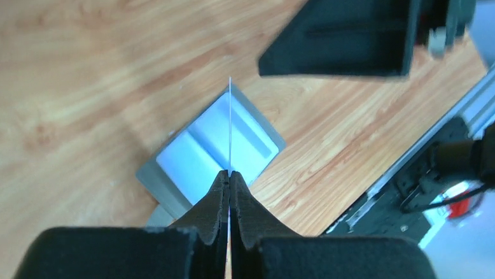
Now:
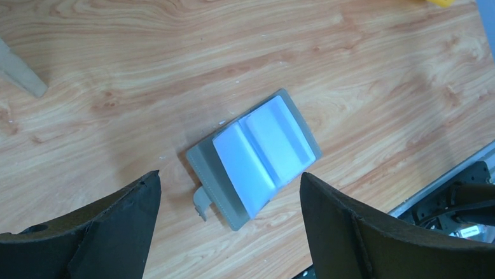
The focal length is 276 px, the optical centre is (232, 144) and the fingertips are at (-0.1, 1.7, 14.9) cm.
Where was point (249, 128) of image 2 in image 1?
[199, 134]
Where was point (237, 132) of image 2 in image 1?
[187, 141]
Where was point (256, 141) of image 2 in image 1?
[210, 145]
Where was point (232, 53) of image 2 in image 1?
[169, 58]
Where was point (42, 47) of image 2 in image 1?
out of view
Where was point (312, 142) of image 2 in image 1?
[273, 133]
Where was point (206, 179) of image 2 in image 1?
[162, 197]
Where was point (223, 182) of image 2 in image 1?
[179, 197]
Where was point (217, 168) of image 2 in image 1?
[170, 184]
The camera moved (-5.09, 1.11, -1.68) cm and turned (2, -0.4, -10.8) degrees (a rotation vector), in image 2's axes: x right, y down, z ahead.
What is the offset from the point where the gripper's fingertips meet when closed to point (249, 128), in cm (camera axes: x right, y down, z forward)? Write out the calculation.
In image 1: (199, 134)
Lens distortion: small
With the camera's turn undone = (199, 134) rotated by (-2, 0.4, 10.8) degrees = (203, 138)
Parallax in x = 203 − 249 = -46 px
Pixels from centre = 203 − 232 = -29 px
Depth = (focal length × move right − pixels from centre × move ahead) / parallax = (276 × (-5.09) − (-29) × (-1.68)) / (-46) = (-1404.84 − 48.72) / (-46) = -1453.56 / (-46) = 31.6 cm
Right of the camera = (x − centre x) × depth / focal length = (249 − 232) × 31.6 / 276 = 1.9 cm
Down from the camera = (y − centre y) × depth / focal length = (128 − 144) × 31.6 / 276 = -1.8 cm
From the fingertips = (right, down, depth) − fingertips = (1.9, -1.8, 31.6) − (-0.1, 1.7, 14.9) = (2.0, -3.5, 16.7) cm
Would the fingertips close on that exact spot? no
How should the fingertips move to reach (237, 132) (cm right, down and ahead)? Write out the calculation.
In image 1: (187, 141)
Lens distortion: small
With the camera's turn undone = (187, 141) rotated by (-2, 0.4, 10.8) degrees = (189, 142)
Parallax in x = 189 − 237 = -48 px
Pixels from centre = 189 − 232 = -43 px
Depth = (focal length × move right − pixels from centre × move ahead) / parallax = (276 × (-5.09) − (-43) × (-1.68)) / (-48) = (-1404.84 − 72.24) / (-48) = -1477.08 / (-48) = 30.8 cm
Right of the camera = (x − centre x) × depth / focal length = (237 − 232) × 30.8 / 276 = 0.6 cm
Down from the camera = (y − centre y) × depth / focal length = (132 − 144) × 30.8 / 276 = -1.3 cm
From the fingertips = (right, down, depth) − fingertips = (0.6, -1.3, 30.8) − (-0.1, 1.7, 14.9) = (0.7, -3.0, 15.9) cm
Would the fingertips close on that exact spot? no
